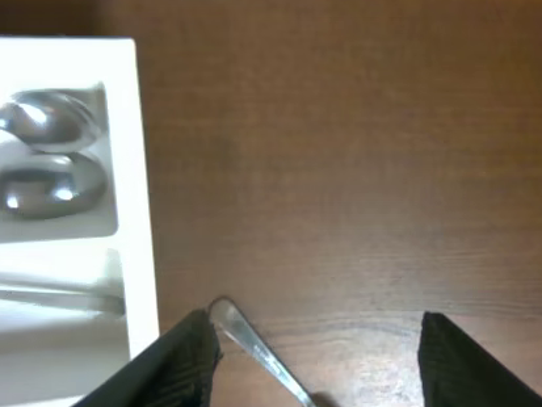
the spoon seen at <50, 120> L/R: left
the utensil seen at <226, 315> left or right of hand: left
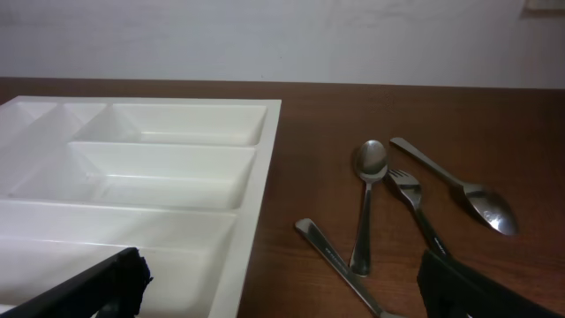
the utensil seen at <306, 228> L/R: right
the spoon seen at <481, 201> left or right of hand: right
